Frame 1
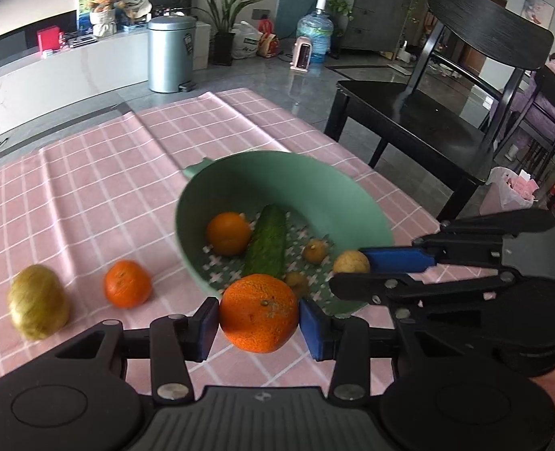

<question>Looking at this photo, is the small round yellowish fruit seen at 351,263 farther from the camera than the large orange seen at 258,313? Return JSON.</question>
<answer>{"value": true}</answer>
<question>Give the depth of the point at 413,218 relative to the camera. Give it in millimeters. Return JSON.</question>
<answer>{"value_mm": 425}</answer>
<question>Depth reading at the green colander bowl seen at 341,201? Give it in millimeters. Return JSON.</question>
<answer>{"value_mm": 329}</answer>
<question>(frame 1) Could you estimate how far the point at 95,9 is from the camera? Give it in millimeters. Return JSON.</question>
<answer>{"value_mm": 1067}</answer>
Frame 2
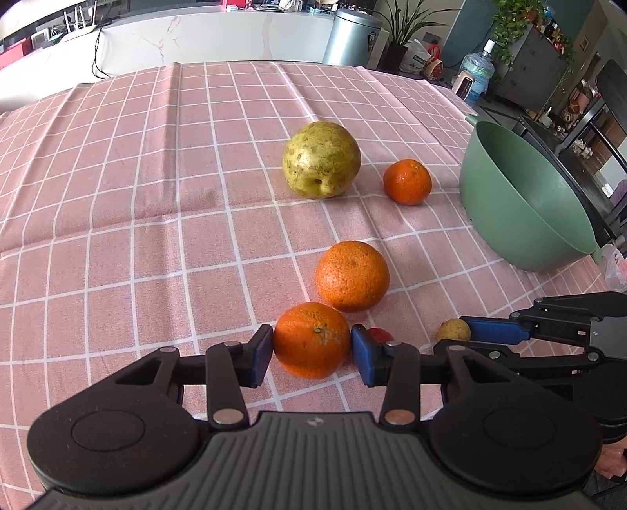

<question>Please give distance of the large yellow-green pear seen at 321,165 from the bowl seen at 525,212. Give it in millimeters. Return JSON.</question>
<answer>{"value_mm": 178}</answer>
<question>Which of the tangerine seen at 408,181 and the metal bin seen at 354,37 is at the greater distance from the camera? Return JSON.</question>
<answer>{"value": "metal bin"}</answer>
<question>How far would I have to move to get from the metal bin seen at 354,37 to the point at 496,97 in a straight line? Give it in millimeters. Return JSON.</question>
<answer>{"value_mm": 1897}</answer>
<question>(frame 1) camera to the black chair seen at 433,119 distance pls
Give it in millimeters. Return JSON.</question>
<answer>{"value_mm": 687}</answer>
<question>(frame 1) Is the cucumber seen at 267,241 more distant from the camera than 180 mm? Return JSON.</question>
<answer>{"value": true}</answer>
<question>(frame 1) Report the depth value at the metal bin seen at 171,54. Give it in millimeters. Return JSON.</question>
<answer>{"value_mm": 1257}</answer>
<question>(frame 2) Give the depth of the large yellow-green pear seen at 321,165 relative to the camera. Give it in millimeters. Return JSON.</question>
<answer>{"value_mm": 204}</answer>
